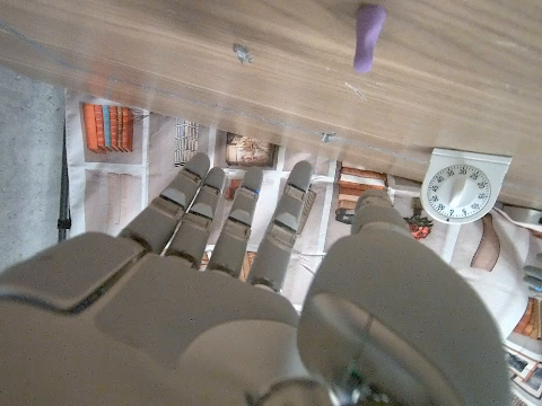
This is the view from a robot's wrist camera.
Q: Is the gap between the camera and the small purple foam earplug @ (369, 36) smaller than 60 millimetres?
[1] No
[2] Yes
A: 1
Q: Say which is more distant from the camera: the surface at (136, 147) or the surface at (470, 121).
[1] the surface at (136, 147)
[2] the surface at (470, 121)
A: 1
Q: Please report the distance between the lens and the surface at (120, 15).
[1] 390 millimetres
[2] 88 millimetres
[3] 185 millimetres
[4] 821 millimetres
A: 3
Q: how far between the small purple foam earplug @ (369, 36) and the surface at (470, 121)
[1] 74 millimetres
[2] 174 millimetres
[3] 113 millimetres
A: 2
Q: What depth does the camera see the surface at (496, 117) at?
[1] 155 millimetres
[2] 109 millimetres
[3] 76 millimetres
[4] 220 millimetres
A: 4
